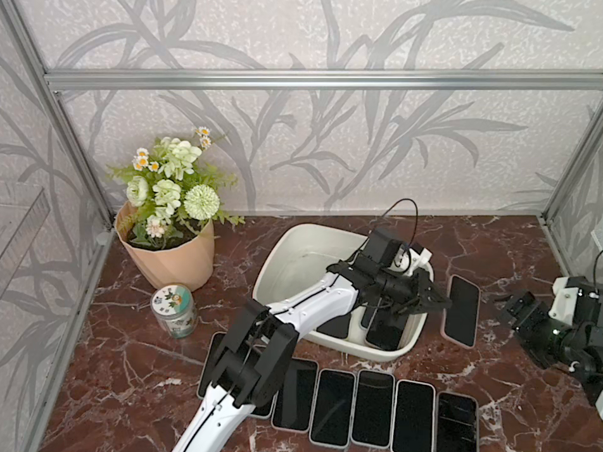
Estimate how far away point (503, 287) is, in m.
1.086
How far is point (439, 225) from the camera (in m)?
1.214
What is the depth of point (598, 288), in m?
0.621
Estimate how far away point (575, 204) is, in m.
1.183
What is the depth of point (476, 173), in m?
1.187
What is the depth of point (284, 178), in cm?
118.7
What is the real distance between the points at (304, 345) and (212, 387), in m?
0.348
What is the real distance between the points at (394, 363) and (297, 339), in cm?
38.7
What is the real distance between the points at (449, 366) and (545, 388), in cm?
18.8
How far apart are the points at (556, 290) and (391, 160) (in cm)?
52.4
